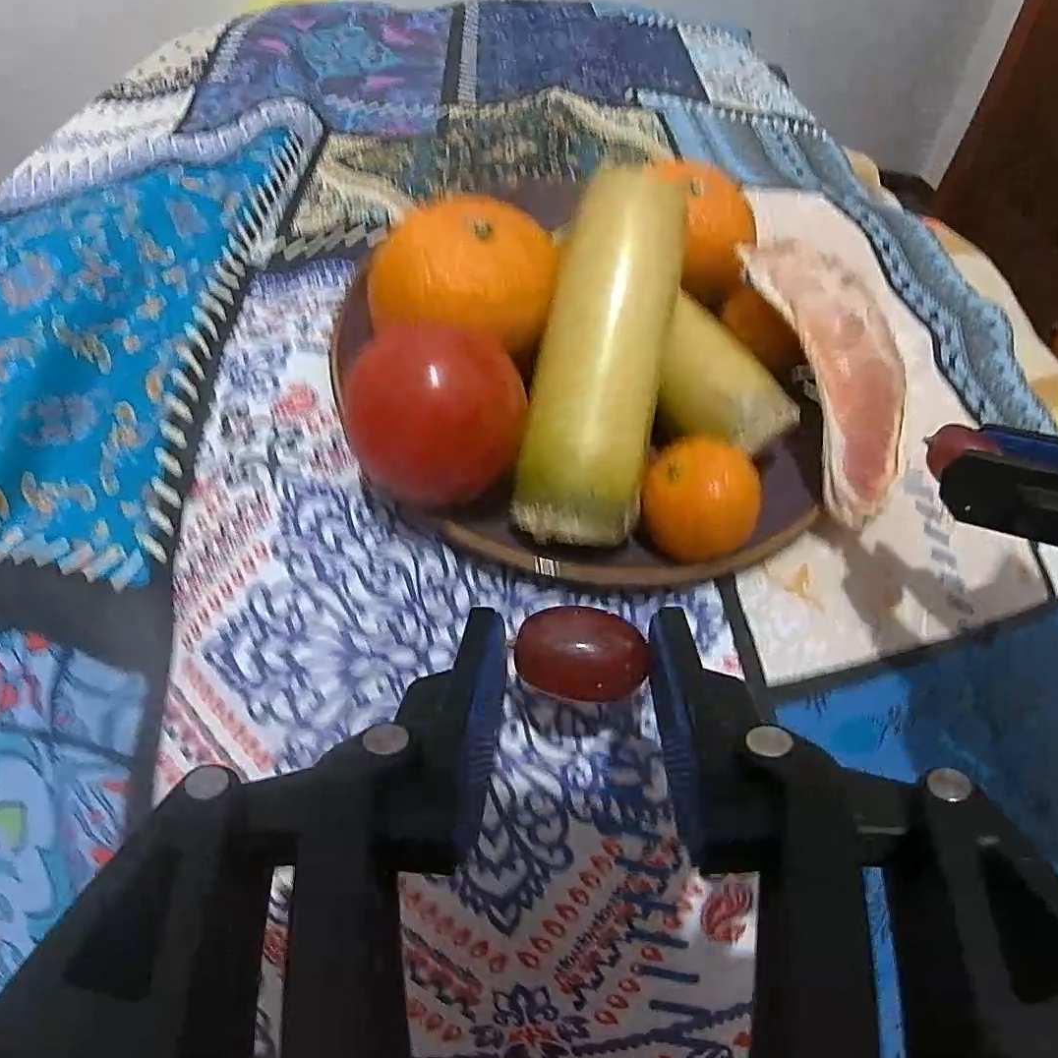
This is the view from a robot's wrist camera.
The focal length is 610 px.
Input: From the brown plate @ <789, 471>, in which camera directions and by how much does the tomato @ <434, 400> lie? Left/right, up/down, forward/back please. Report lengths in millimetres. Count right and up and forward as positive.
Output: -105, +16, -60
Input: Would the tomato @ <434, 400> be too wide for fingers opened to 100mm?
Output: no
